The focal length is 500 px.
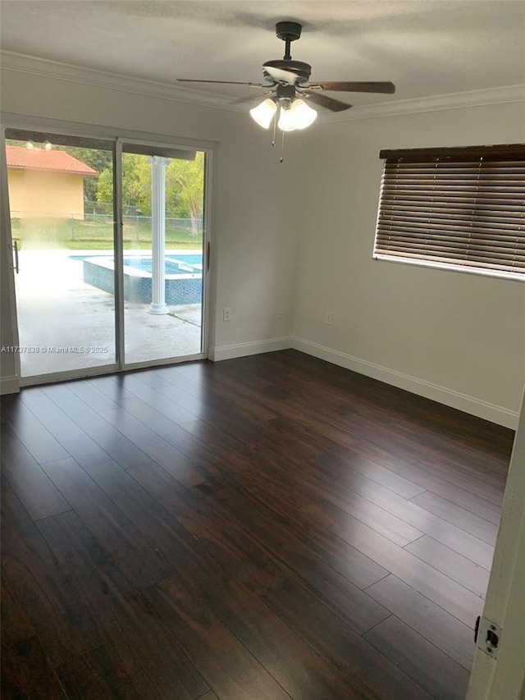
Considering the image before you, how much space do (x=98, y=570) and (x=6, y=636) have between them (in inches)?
16.5

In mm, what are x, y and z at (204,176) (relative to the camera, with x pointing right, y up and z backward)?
(-547, 1645, -4707)

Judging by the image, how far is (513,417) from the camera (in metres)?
3.86

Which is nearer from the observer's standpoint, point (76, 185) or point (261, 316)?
point (76, 185)

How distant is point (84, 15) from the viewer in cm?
255

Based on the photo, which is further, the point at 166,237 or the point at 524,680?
the point at 166,237

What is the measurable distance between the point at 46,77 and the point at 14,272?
1.43m

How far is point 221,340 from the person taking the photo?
5129mm

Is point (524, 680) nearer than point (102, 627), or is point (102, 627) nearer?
point (524, 680)

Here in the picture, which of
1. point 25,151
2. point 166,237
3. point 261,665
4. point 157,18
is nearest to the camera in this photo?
point 261,665

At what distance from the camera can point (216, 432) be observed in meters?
3.52

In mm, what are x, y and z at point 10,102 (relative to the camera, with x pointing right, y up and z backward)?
(-1771, 1733, -3494)

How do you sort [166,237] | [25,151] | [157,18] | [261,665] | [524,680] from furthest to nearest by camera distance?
[166,237] > [25,151] > [157,18] > [261,665] > [524,680]

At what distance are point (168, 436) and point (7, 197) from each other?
2129 millimetres

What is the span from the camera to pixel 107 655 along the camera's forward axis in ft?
5.79

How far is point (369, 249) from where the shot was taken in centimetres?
470

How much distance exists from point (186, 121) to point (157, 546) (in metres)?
3.55

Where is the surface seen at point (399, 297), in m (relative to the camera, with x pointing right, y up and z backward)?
(1.24, 0.48, -4.51)

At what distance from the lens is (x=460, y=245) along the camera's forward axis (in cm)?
401

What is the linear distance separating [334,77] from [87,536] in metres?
3.28

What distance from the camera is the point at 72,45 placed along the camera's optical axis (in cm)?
310

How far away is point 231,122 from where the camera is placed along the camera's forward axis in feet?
15.1

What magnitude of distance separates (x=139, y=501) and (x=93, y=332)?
2.19m
